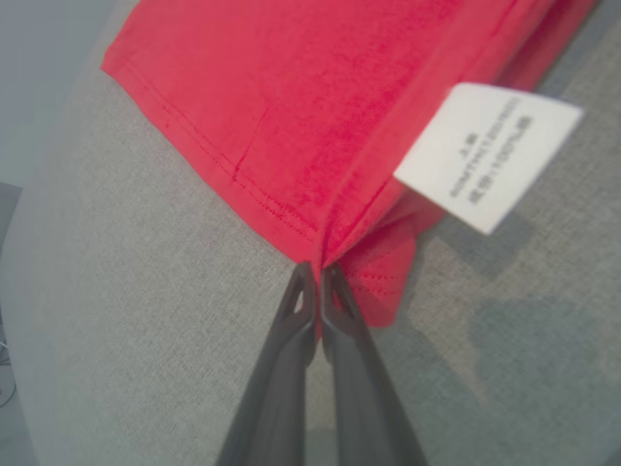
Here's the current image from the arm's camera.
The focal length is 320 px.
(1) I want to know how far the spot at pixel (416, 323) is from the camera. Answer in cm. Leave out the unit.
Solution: 13
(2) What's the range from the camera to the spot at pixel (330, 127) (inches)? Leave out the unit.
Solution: 5
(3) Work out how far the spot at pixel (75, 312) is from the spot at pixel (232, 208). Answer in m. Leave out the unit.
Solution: 0.16
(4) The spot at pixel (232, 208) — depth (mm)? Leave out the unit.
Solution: 166
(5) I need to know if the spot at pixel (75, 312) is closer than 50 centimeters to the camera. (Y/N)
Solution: Y.
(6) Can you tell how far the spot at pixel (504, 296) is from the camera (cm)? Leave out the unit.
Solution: 11
